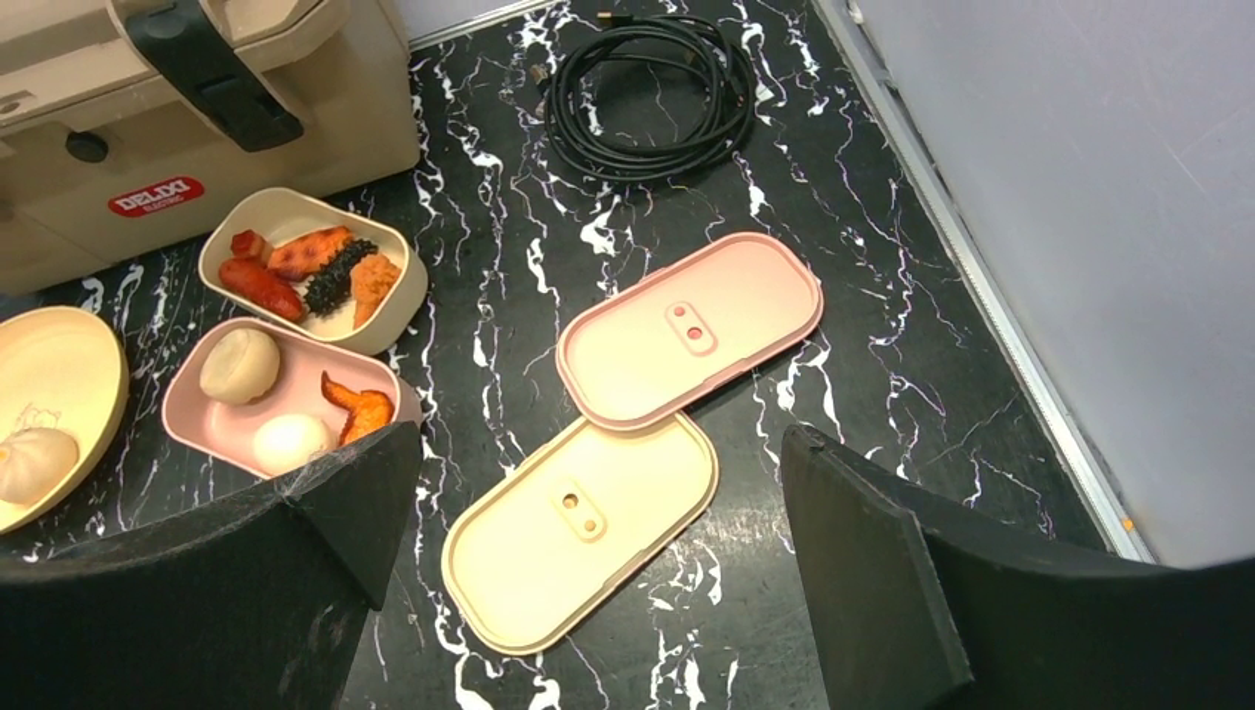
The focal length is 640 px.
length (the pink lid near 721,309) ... 18.8 cm
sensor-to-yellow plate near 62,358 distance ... 54.8 cm
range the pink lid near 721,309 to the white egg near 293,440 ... 30.5 cm
